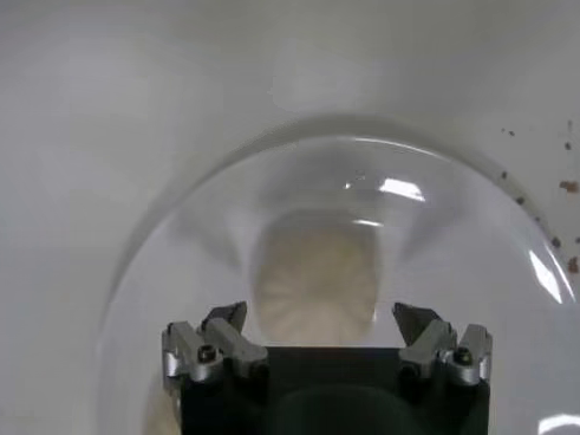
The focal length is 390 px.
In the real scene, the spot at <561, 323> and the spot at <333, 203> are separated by 0.181 m, point to point.
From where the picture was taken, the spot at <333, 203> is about 0.261 m away.
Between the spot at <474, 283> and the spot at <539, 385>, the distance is 0.086 m.
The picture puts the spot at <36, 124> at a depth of 0.270 m.
